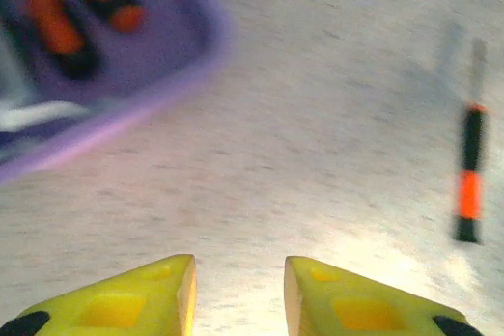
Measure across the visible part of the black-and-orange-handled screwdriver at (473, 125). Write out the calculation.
Real size ~ 14.6 cm
Opposite edges: (467, 241), (479, 39)
Size in the image = sqrt((479 - 467)**2 + (241 - 39)**2) = 202 px
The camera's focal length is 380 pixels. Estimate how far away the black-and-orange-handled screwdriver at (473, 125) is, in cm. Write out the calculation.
Distance = focal length * real size / size in the image = 380 * 14.6 / 202 = 27.5 cm
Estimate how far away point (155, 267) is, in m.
0.08
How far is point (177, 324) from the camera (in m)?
0.07
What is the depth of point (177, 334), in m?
0.07
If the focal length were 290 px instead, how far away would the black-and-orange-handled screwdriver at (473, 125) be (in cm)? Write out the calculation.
Distance = focal length * real size / size in the image = 290 * 14.6 / 202 = 21.0 cm
